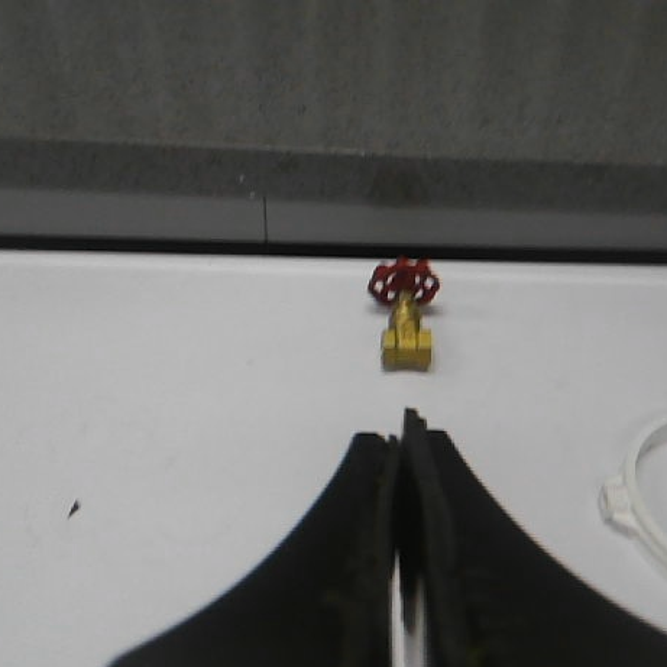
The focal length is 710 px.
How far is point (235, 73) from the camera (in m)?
0.56
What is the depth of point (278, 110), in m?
0.55
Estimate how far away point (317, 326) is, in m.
0.52
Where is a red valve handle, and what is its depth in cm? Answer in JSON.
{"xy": [401, 275], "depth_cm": 50.2}
